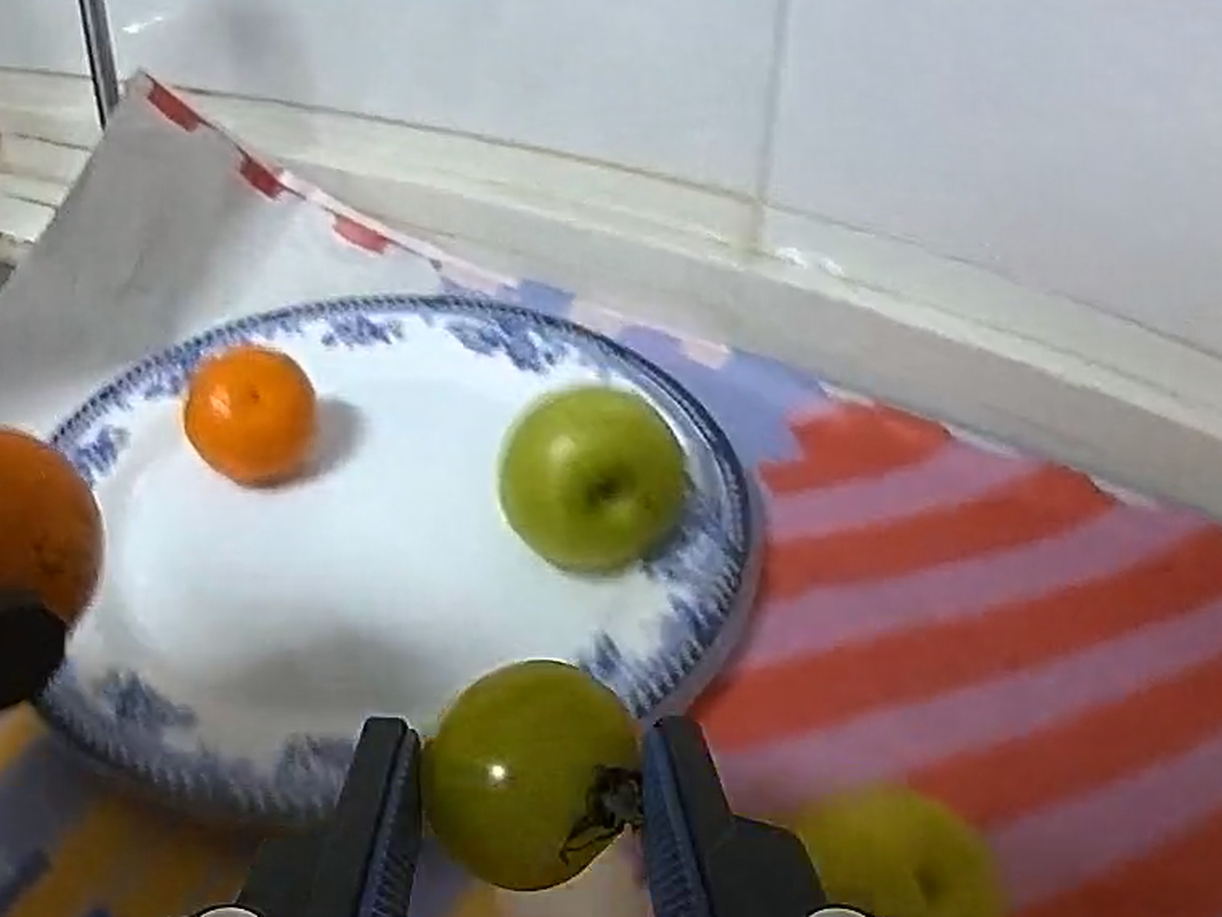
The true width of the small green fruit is 1.2 in.
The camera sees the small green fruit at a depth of 4.6 in.
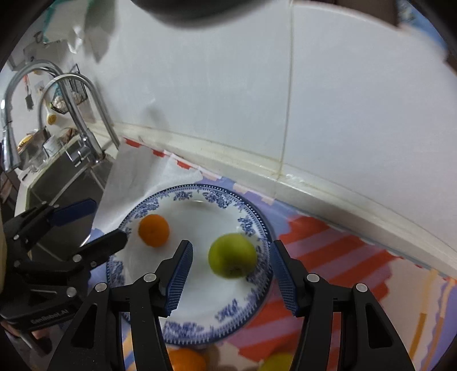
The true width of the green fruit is 1.9 in.
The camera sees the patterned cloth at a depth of 7.4 in.
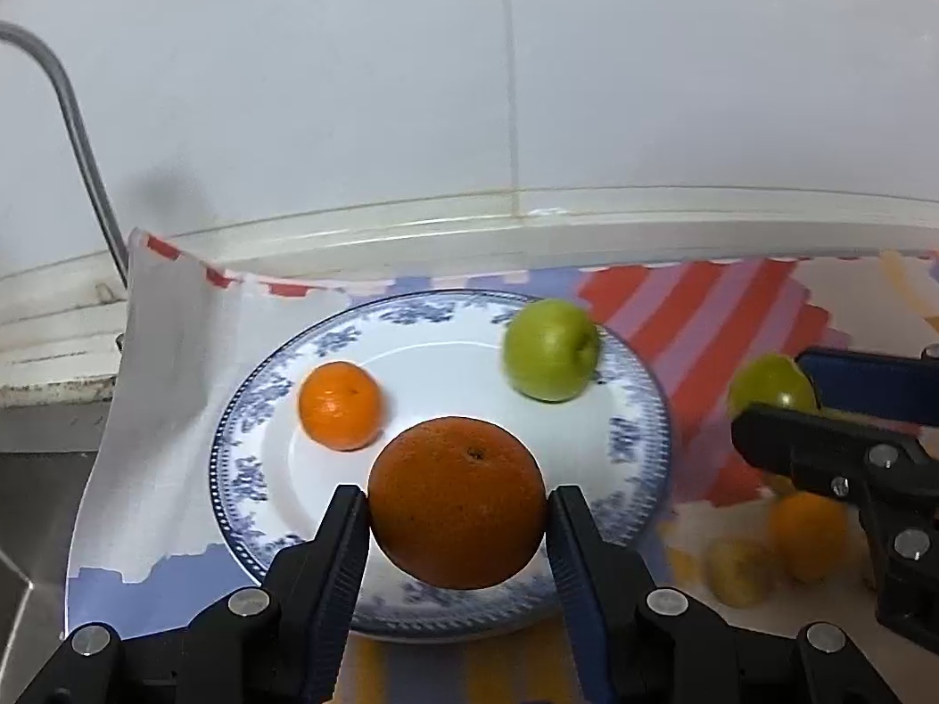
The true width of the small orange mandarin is 1.7 in.
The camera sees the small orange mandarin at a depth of 9.4 in.
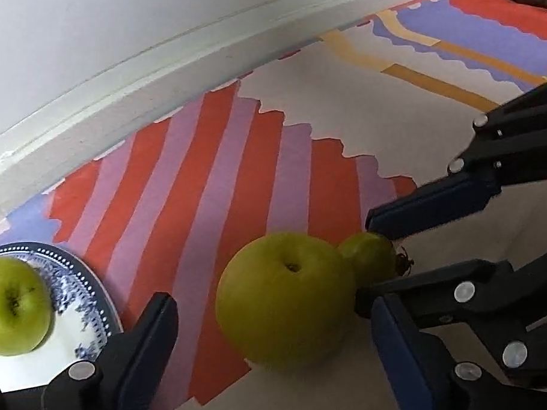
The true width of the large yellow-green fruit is 1.8 in.
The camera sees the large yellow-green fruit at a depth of 4.3 in.
